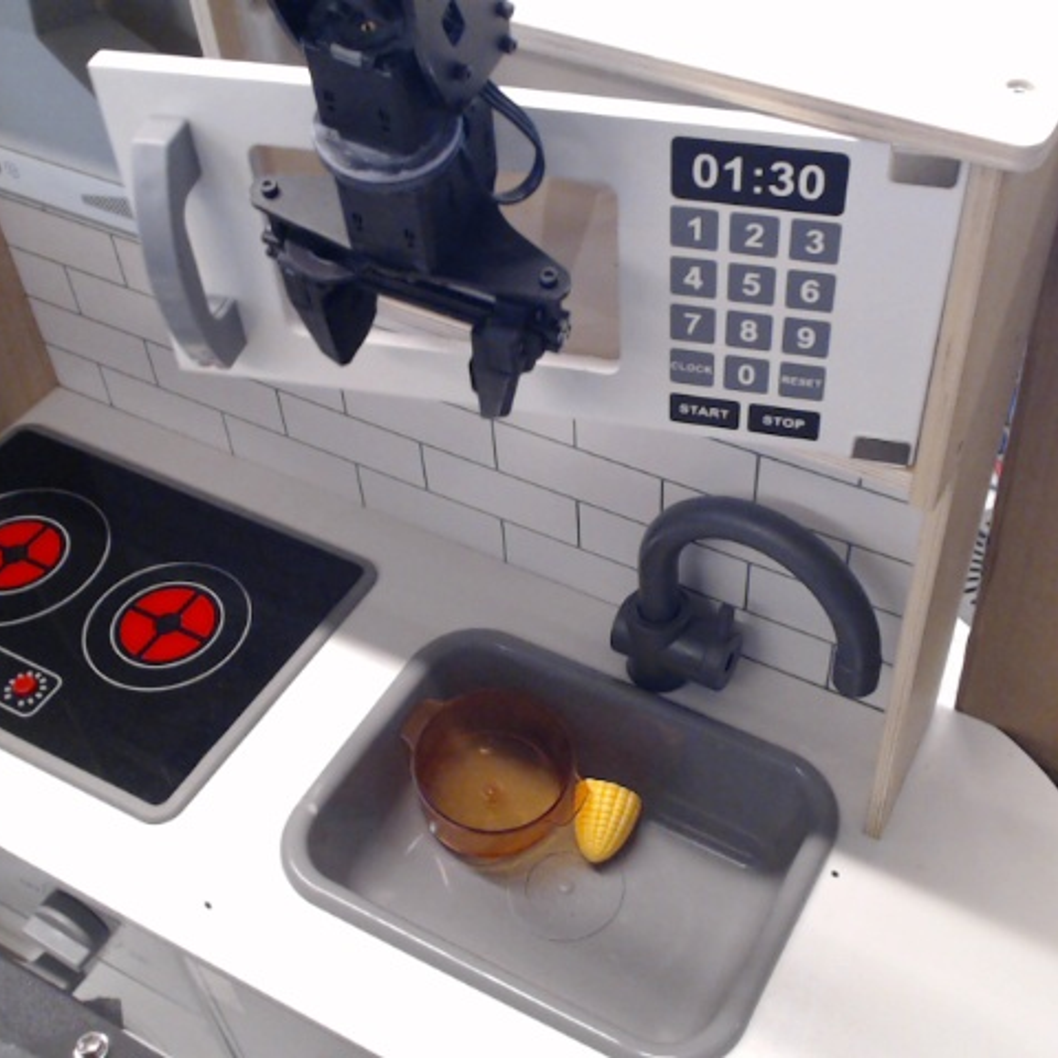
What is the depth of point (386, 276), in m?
0.40
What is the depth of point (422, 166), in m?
0.35
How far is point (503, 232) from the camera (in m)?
0.40
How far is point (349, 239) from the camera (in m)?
0.40
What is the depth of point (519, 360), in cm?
41.1
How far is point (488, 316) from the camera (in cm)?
40.9
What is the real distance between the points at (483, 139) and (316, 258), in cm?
6.7
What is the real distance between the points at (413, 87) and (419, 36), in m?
0.03
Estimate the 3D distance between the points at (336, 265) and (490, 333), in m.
0.06
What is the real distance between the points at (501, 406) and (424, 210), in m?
0.09
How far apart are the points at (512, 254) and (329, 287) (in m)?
0.06
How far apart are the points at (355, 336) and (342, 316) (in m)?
0.02
